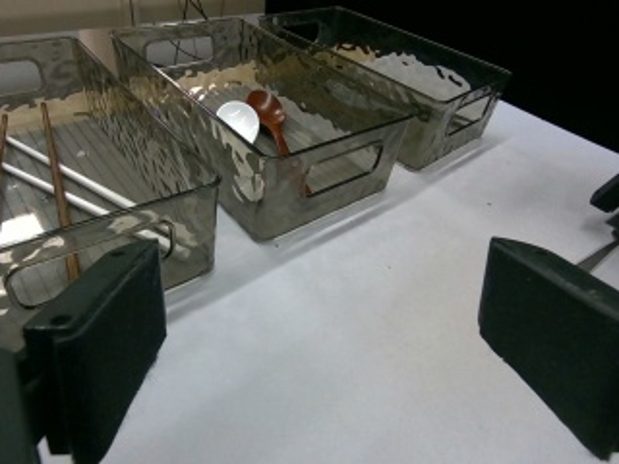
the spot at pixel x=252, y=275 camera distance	292mm
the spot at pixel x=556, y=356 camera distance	76mm
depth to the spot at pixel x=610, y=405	67mm
